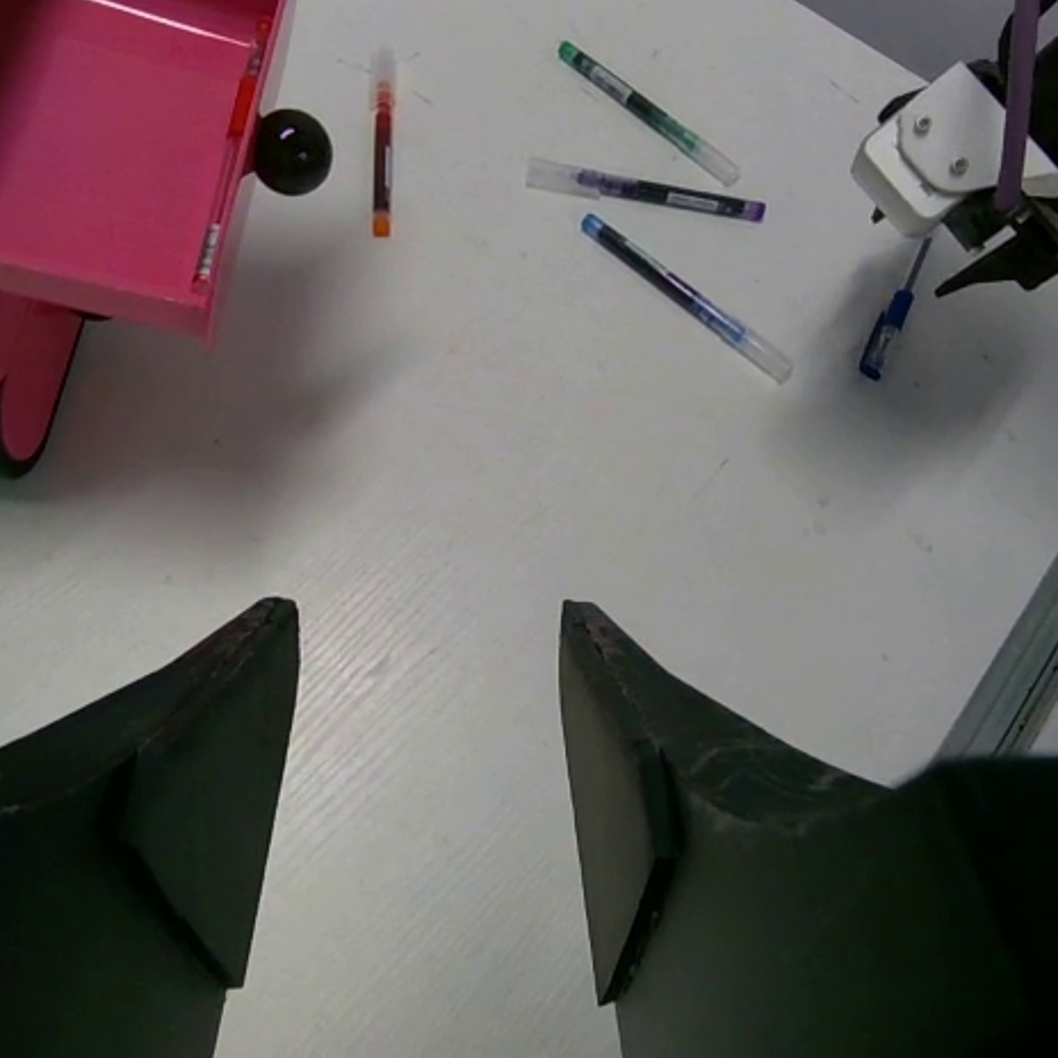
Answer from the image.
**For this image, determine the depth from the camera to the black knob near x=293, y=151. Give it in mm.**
321 millimeters

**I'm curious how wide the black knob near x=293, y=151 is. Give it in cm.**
2.8 centimeters

